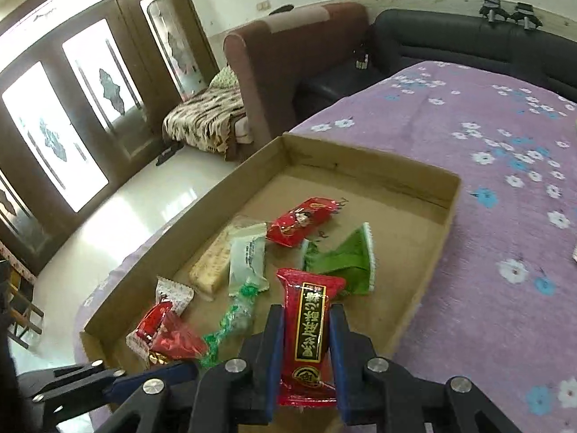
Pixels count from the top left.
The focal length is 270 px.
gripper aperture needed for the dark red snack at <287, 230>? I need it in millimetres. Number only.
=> 23
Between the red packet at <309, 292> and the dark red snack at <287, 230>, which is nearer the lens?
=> red packet
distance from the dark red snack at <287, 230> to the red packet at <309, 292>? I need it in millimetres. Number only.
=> 102
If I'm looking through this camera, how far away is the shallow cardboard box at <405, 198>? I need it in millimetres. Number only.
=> 240
